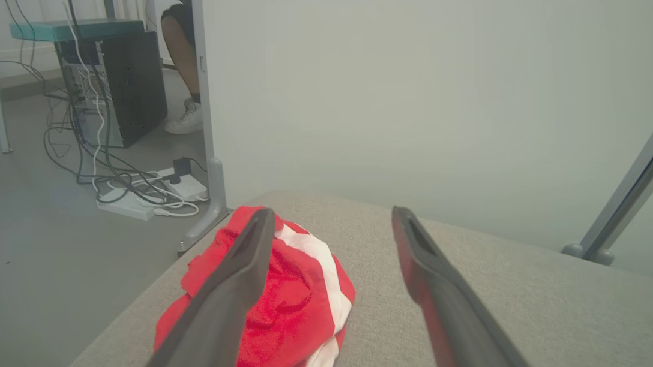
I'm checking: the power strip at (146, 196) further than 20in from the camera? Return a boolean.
True

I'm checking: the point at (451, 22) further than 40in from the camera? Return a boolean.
False

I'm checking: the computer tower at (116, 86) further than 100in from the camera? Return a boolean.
False

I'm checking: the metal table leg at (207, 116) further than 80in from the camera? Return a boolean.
False

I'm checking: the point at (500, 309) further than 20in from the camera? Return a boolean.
False

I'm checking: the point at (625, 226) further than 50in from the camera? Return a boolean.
False

